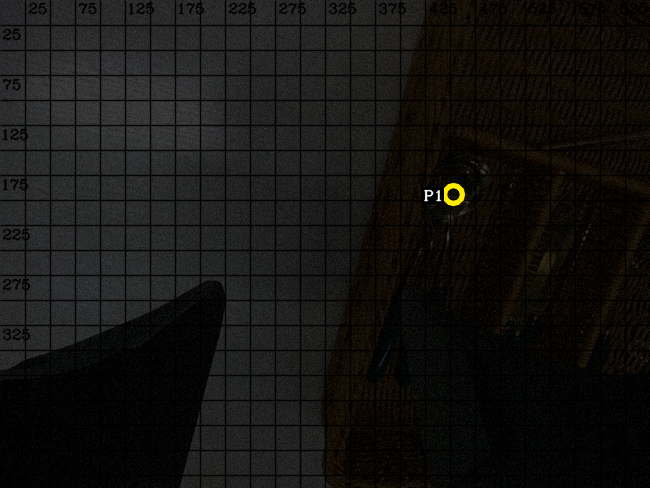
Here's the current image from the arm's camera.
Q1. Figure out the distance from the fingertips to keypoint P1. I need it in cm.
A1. ~17.5cm

